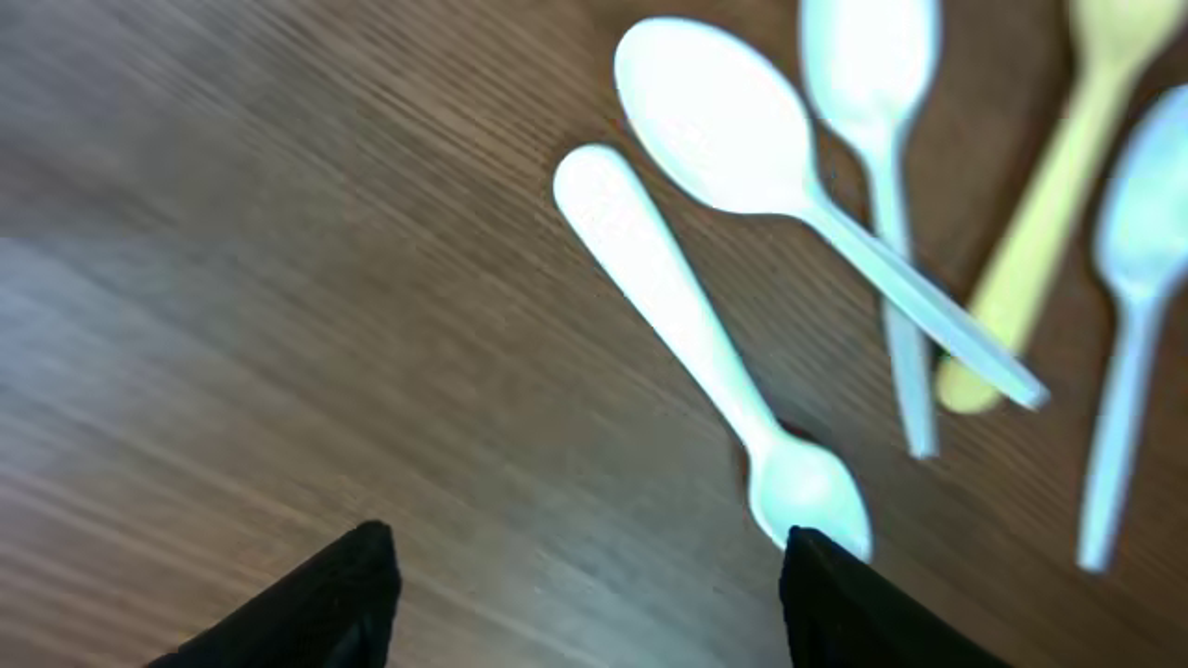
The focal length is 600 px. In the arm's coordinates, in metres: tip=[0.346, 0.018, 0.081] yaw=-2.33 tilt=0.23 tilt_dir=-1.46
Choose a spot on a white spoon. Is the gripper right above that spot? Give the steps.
White spoon: pixel (802, 490)
Spot straight below the gripper: (544, 372)
Error right in the image ≈ 0.083 m
Error up in the image ≈ -0.041 m
Image right, in the arm's axes = (cos(yaw), sin(yaw)) = (cos(-2.33), sin(-2.33)) = (-0.688, -0.725)
Image up, in the arm's axes = (-sin(yaw), cos(yaw)) = (0.725, -0.688)
Move = error right × image right + error up × image up = 0.083 × (-0.688, -0.725) + (-0.041) × (0.725, -0.688) = (-0.087, -0.032) m
Target = tip + move = (0.346, 0.018) + (-0.087, -0.032) = (0.259, -0.014) m
Distance to move = √((-0.087)² + (-0.032)²) = 0.093 m
Lined up (within 0.02 m)? 0.093 ≥ 0.02, so no
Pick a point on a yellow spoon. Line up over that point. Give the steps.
Yellow spoon: pixel (1029, 258)
Spot straight below the gripper: (544, 372)
Error right in the image ≈ 0.146 m
Error up in the image ≈ 0.035 m
Image right, in the arm's axes = (cos(yaw), sin(yaw)) = (cos(-2.33), sin(-2.33)) = (-0.688, -0.725)
Image up, in the arm's axes = (-sin(yaw), cos(yaw)) = (0.725, -0.688)
Move = error right × image right + error up × image up = 0.146 × (-0.688, -0.725) + 0.035 × (0.725, -0.688) = (-0.075, -0.130) m
Target = tip + move = (0.346, 0.018) + (-0.075, -0.130) = (0.271, -0.112) m
Distance to move = √((-0.075)² + (-0.130)²) = 0.150 m
Lined up already (within 0.02 m)? 0.150 ≥ 0.02, so no
